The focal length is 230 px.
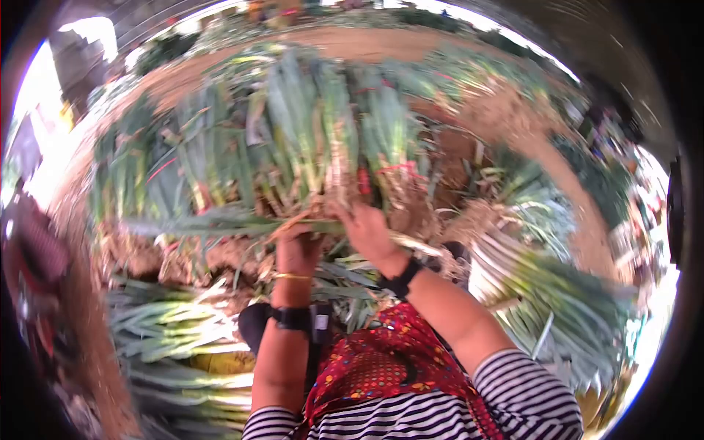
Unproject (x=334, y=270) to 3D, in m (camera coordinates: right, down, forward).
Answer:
(-0.029, 0.204, 0.811)

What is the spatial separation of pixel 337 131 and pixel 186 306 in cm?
97.1

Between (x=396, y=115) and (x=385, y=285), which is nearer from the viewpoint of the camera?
(x=385, y=285)

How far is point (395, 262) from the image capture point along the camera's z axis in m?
0.333

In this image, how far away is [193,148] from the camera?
0.804m

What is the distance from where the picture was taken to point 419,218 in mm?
952

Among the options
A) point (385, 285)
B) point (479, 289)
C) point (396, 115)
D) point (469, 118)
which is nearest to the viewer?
point (385, 285)

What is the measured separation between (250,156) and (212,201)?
26.4cm

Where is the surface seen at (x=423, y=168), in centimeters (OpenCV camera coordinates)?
(43.4, -24.9, 114.2)

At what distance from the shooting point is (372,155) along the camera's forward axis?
3.043ft

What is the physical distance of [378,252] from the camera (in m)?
0.338

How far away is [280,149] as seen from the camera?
922 mm

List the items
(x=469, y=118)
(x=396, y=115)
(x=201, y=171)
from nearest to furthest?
(x=201, y=171) → (x=396, y=115) → (x=469, y=118)

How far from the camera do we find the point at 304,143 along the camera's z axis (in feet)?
2.834

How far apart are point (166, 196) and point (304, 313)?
875 millimetres

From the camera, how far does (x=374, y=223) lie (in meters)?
0.345

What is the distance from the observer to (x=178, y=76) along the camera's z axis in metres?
1.832

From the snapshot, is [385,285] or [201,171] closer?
[385,285]

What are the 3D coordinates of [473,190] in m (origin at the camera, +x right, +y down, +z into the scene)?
(0.809, -0.148, 1.217)

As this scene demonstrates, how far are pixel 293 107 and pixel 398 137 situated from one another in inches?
18.51

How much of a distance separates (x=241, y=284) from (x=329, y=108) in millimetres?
806

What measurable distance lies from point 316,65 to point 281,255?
96.3cm

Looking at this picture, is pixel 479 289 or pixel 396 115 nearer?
pixel 479 289
